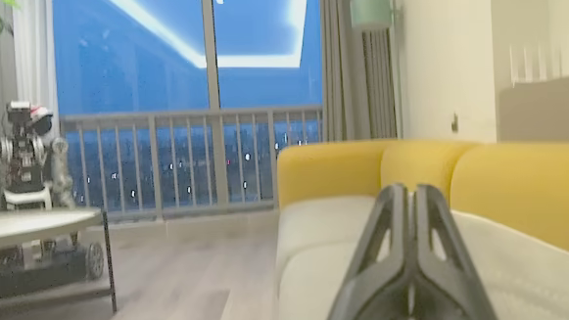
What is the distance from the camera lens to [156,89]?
11.662 feet

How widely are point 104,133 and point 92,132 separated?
0.238 ft

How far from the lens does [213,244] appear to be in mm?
3216

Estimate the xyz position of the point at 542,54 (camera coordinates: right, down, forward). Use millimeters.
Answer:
(991, -411, 1690)

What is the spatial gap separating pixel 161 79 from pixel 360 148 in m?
1.641

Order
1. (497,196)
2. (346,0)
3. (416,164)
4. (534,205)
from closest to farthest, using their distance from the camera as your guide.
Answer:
(534,205) → (497,196) → (416,164) → (346,0)

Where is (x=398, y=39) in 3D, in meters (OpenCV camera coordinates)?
(0.746, -0.813, 3.125)

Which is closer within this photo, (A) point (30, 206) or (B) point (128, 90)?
(A) point (30, 206)

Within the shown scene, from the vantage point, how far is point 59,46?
11.554 feet

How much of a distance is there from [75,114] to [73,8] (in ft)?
2.309

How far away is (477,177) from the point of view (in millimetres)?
1331

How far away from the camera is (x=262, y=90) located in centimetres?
354.8

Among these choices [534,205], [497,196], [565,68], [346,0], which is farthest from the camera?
[346,0]

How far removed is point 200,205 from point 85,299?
4.413 feet

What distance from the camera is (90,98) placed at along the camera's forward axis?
3553mm

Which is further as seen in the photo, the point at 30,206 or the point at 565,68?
the point at 30,206

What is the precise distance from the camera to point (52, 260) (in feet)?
8.489

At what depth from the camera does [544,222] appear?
0.954 meters

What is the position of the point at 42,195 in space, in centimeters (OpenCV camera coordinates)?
(-109.6, 15.5, 254.7)

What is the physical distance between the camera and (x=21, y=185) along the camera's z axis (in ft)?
8.261

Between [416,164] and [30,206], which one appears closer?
[416,164]

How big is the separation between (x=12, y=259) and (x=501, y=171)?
7.448 ft

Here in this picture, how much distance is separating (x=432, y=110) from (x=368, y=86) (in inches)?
34.44
